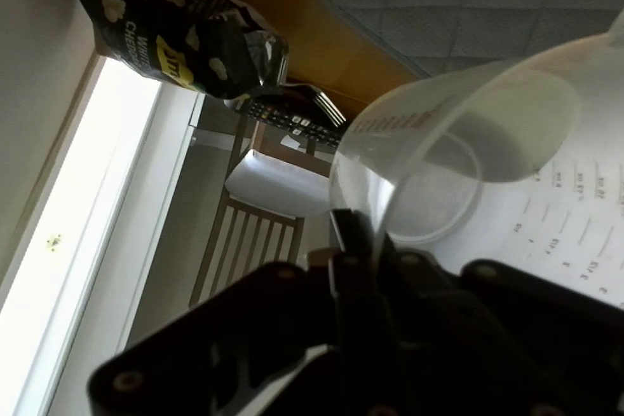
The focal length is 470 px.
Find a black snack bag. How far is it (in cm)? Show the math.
Pixel: (196, 41)
Opposite edges: (81, 1), (286, 63)
Size in the image = √((286 − 81)² + (63 − 1)²) = 214 px
True size ≈ 16.5 cm
Distance = focal length × true size ÷ size in the image = 470 × 16.5 ÷ 214 = 36.2 cm
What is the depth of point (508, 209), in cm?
21.2
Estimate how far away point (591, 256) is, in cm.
19.5
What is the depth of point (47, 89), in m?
0.445
